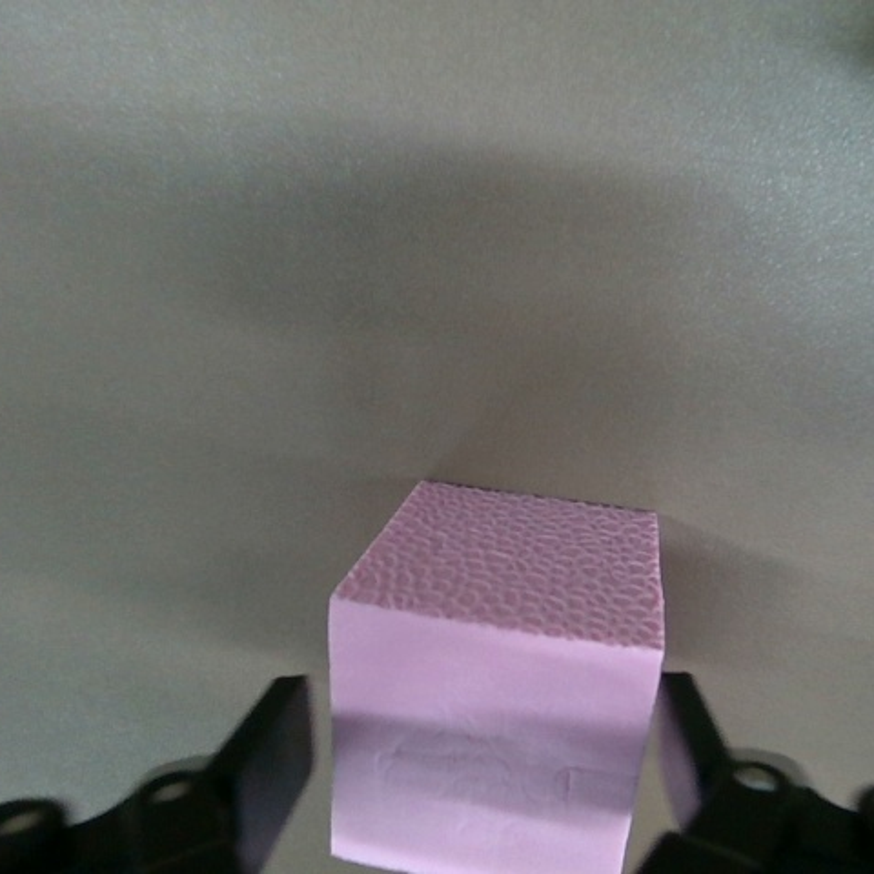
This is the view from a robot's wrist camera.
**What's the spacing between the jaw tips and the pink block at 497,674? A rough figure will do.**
About 2in straight-line.

